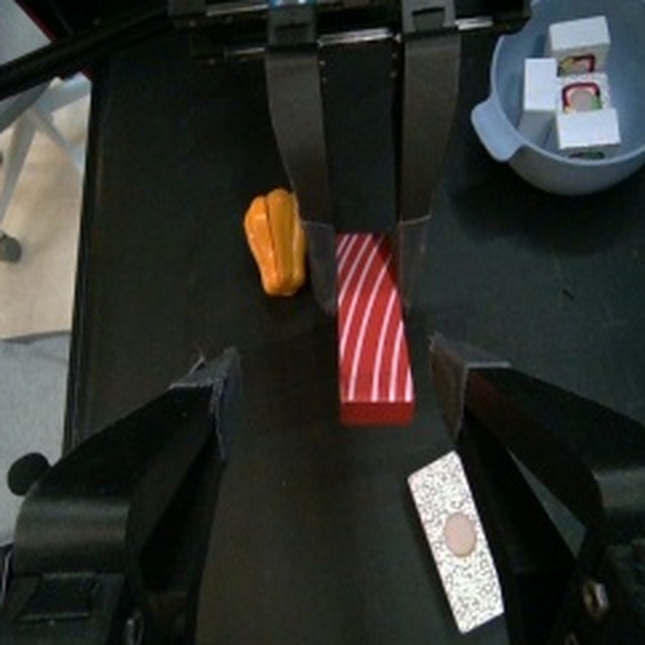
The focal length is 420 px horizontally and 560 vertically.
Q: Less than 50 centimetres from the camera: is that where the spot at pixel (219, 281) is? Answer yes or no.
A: Yes.
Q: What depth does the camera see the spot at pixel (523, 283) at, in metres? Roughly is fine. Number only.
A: 0.35
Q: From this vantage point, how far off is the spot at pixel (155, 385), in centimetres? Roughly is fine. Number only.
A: 38
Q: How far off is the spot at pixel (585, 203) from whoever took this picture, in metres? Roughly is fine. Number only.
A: 0.37
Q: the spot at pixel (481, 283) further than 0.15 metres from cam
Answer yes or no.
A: Yes.
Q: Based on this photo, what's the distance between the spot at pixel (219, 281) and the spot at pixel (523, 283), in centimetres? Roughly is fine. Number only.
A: 27
